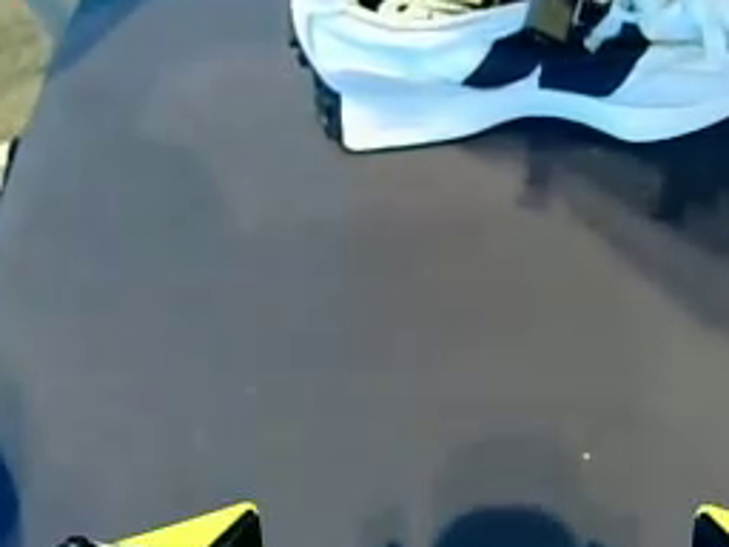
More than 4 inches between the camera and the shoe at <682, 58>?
yep
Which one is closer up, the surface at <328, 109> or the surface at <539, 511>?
the surface at <539, 511>
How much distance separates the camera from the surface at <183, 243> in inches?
13.4 inches
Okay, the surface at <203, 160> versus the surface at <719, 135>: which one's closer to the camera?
the surface at <719, 135>
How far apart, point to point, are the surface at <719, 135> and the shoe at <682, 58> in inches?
2.4 inches
